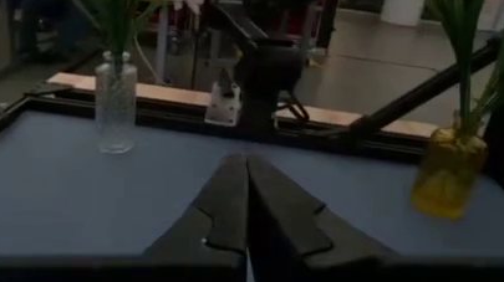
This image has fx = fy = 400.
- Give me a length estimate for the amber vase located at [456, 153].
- 4.3in
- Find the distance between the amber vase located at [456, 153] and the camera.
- 18.4in
